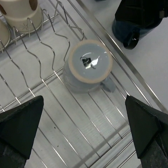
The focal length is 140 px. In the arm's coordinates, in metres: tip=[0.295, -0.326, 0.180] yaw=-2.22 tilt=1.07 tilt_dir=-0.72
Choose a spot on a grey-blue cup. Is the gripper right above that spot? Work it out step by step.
Grey-blue cup: at (88, 66)
Going straight down, the gripper lands at: (75, 110)
Error right in the image ≈ 0.010 m
Error up in the image ≈ 0.061 m
Image right, in the arm's axes = (cos(yaw), sin(yaw)) = (cos(-2.22), sin(-2.22)) = (-0.605, -0.797)
Image up, in the arm's axes = (-sin(yaw), cos(yaw)) = (0.797, -0.605)
Move = error right × image right + error up × image up = 0.010 × (-0.605, -0.797) + 0.061 × (0.797, -0.605) = (0.043, -0.045) m
Goal = tip + move = (0.295, -0.326) + (0.043, -0.045) = (0.338, -0.371) m
Length of the move = √(0.043² + (-0.045)²) = 0.062 m
Lined up (within 0.02 m)? 0.062 ≥ 0.02, so no
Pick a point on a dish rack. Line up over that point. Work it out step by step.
Dish rack: at (92, 121)
Going straight down, the gripper lands at: (75, 110)
Error right in the image ≈ 0.036 m
Error up in the image ≈ -0.023 m
Image right, in the arm's axes = (cos(yaw), sin(yaw)) = (cos(-2.22), sin(-2.22)) = (-0.605, -0.797)
Image up, in the arm's axes = (-sin(yaw), cos(yaw)) = (0.797, -0.605)
Move = error right × image right + error up × image up = 0.036 × (-0.605, -0.797) + (-0.023) × (0.797, -0.605) = (-0.040, -0.015) m
Goal = tip + move = (0.295, -0.326) + (-0.040, -0.015) = (0.255, -0.341) m
Length of the move = √((-0.040)² + (-0.015)²) = 0.043 m
Lined up already (within 0.02 m)? 0.043 ≥ 0.02, so no
